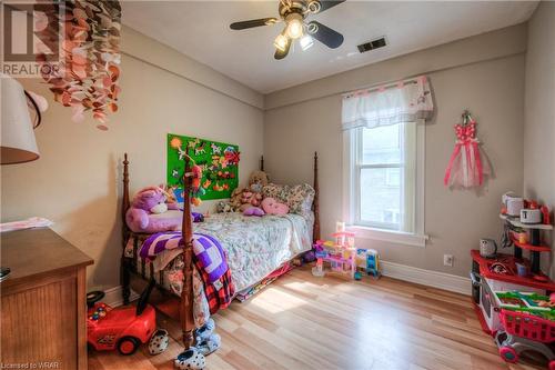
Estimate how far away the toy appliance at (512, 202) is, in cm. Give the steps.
Edge pixels: (512, 192), (512, 216)
Physical span ≈ 19.1 cm
Span in the image = 216 - 192 = 24 px
Focal length ≈ 220 px
Depth = focal length * physical span / span in the image = 220 * 19.1 / 24 = 175.1 cm
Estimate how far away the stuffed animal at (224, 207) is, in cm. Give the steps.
Edge pixels: (216, 207), (234, 207)
Physical span ≈ 24.9 cm
Span in the image = 234 - 216 = 18 px
Depth = focal length * physical span / span in the image = 220 * 24.9 / 18 = 304.3 cm
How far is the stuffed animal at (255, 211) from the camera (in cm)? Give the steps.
Edge pixels: (242, 211), (264, 212)
Physical span ≈ 28.3 cm
Span in the image = sqrt((264 - 242)^2 + (212 - 211)^2) = 22 px
Depth = focal length * physical span / span in the image = 220 * 28.3 / 22 = 283.0 cm
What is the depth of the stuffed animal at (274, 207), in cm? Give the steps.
Edge pixels: (260, 204), (288, 207)
Physical span ≈ 37.4 cm
Span in the image = sqrt((288 - 260)^2 + (207 - 204)^2) = 28 px
Depth = focal length * physical span / span in the image = 220 * 37.4 / 28 = 293.9 cm
